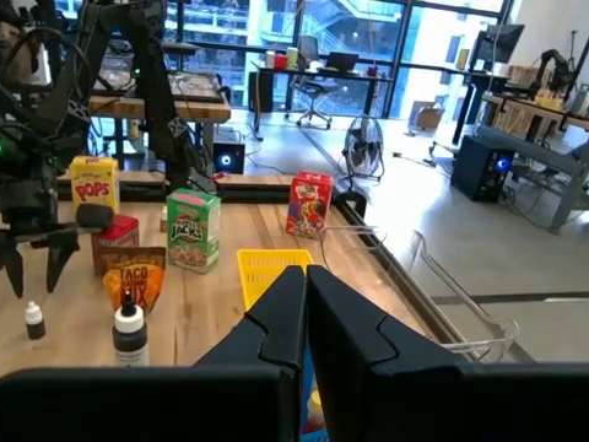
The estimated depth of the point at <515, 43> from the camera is 3585 millimetres.
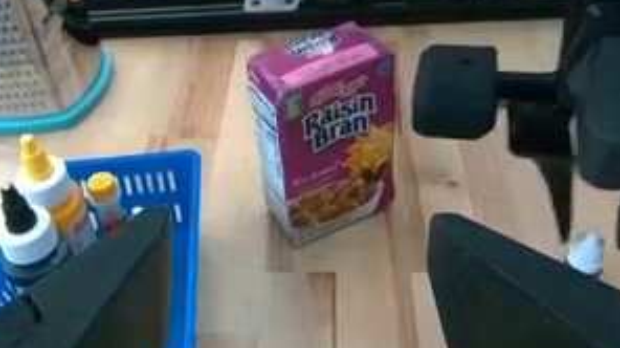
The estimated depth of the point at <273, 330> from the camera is 389 millimetres.
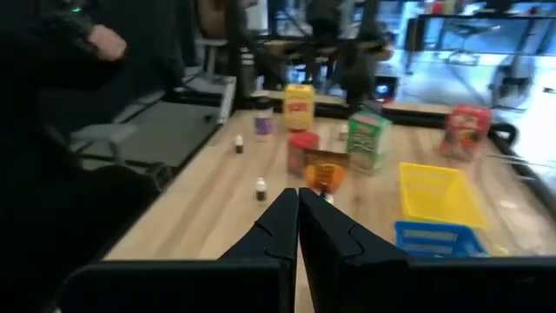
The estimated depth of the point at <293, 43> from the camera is 518 millimetres.
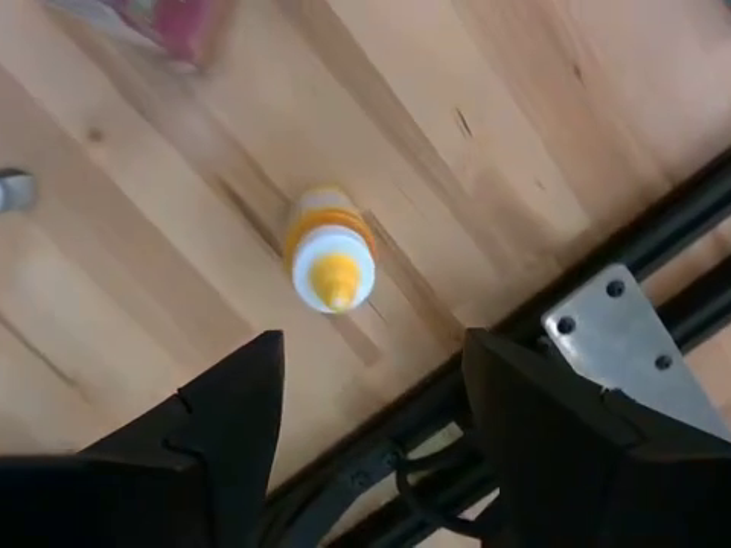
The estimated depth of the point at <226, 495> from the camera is 67 millimetres.
